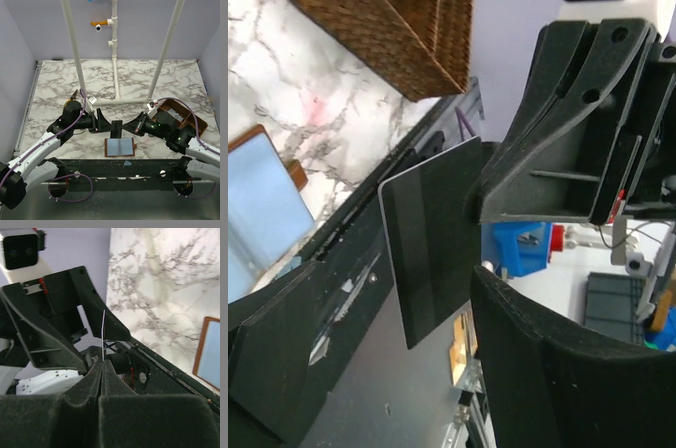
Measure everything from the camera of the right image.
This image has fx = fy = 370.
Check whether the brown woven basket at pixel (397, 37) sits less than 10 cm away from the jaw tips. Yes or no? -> no
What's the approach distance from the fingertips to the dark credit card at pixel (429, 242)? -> about 0.8 cm
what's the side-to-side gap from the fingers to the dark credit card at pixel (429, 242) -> right by 1.5 cm
